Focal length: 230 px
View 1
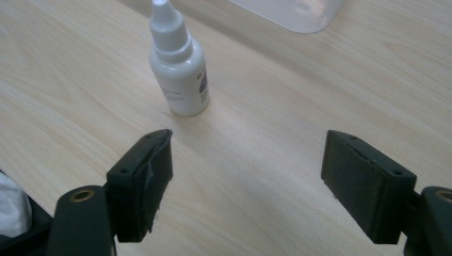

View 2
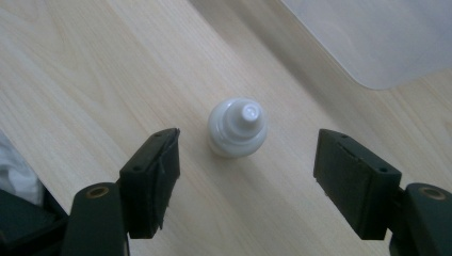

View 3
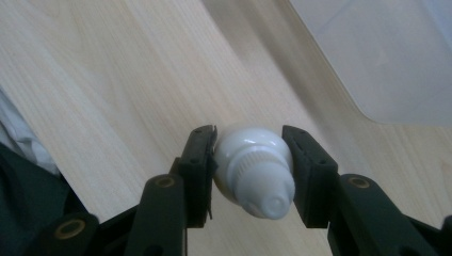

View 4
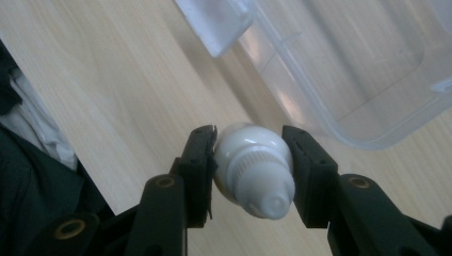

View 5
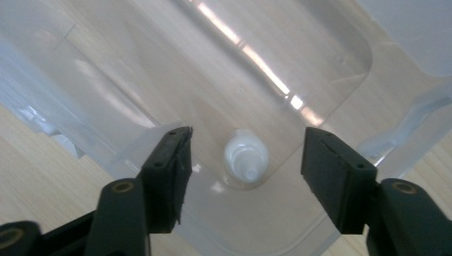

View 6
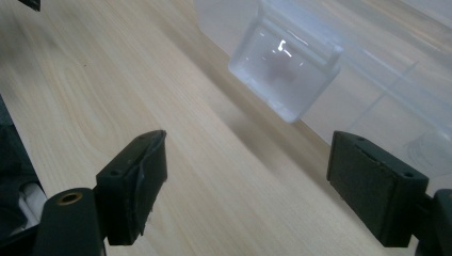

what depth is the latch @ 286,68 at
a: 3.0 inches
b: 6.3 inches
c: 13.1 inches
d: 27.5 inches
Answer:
b
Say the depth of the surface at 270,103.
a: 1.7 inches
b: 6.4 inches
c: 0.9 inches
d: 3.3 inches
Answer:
b
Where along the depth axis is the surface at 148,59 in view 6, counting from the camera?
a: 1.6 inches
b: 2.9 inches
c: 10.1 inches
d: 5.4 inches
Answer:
c
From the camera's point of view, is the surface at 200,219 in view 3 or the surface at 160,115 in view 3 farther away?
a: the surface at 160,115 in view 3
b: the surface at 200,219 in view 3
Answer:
a
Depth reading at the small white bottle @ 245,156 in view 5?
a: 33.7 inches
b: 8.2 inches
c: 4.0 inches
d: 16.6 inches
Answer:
b
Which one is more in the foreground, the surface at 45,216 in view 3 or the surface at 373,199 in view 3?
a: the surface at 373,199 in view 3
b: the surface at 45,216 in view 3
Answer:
a
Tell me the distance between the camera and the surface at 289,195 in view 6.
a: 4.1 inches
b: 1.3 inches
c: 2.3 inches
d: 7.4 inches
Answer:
d
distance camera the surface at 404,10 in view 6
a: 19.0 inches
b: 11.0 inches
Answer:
b
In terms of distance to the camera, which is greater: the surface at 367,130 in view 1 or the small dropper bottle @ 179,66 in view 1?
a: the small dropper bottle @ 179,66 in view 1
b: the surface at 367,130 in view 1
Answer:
b
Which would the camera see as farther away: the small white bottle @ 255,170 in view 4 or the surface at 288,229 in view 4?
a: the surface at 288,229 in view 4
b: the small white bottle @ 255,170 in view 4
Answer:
a
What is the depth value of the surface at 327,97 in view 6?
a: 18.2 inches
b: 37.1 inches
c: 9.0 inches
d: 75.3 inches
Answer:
c
